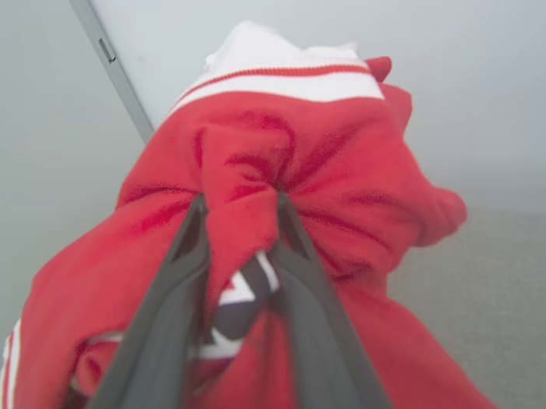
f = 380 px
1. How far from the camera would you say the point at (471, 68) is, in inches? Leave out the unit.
16.2
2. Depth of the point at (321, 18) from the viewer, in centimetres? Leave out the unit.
43.2
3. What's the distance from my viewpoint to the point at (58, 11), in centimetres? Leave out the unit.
45.1
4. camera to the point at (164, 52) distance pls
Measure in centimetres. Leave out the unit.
55.6
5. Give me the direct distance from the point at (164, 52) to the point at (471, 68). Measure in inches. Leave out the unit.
16.5
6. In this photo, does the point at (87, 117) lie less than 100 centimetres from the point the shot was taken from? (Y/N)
Y
